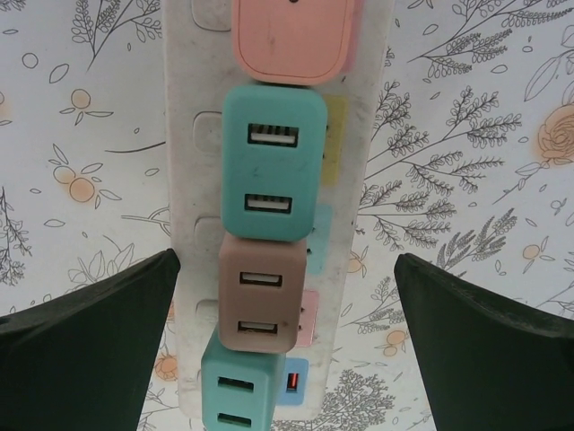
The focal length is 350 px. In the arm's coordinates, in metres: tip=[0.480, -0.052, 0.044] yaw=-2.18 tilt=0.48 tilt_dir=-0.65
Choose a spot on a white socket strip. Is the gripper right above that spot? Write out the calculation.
White socket strip: pixel (359, 135)
Spot straight below the gripper: (284, 259)
Offset right in the picture: about 0.028 m
Offset up in the picture: about 0.051 m
Picture right, in the arm's axes = (cos(yaw), sin(yaw)) = (cos(-2.18), sin(-2.18)) = (-0.572, -0.820)
Picture up, in the arm's axes = (-sin(yaw), cos(yaw)) = (0.820, -0.572)
Move = offset right * picture right + offset up * picture up = 0.028 * (-0.572, -0.820) + 0.051 * (0.820, -0.572) = (0.026, -0.052) m
Target = tip + move = (0.480, -0.052) + (0.026, -0.052) = (0.506, -0.104) m
Length of the move = sqrt(0.026^2 + (-0.052)^2) = 0.058 m
Lined up (within 0.02 m)? 0.058 >= 0.02, so no
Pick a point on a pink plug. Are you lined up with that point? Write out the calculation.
Pink plug: pixel (291, 37)
Spot straight below the gripper: (284, 259)
Offset right in the picture: about 0.002 m
Offset up in the picture: about 0.083 m
Picture right, in the arm's axes = (cos(yaw), sin(yaw)) = (cos(-2.18), sin(-2.18)) = (-0.572, -0.820)
Picture up, in the arm's axes = (-sin(yaw), cos(yaw)) = (0.820, -0.572)
Move = offset right * picture right + offset up * picture up = 0.002 * (-0.572, -0.820) + 0.083 * (0.820, -0.572) = (0.067, -0.049) m
Target = tip + move = (0.480, -0.052) + (0.067, -0.049) = (0.547, -0.101) m
Length of the move = sqrt(0.067^2 + (-0.049)^2) = 0.083 m
Lined up (within 0.02 m)? 0.083 >= 0.02, so no
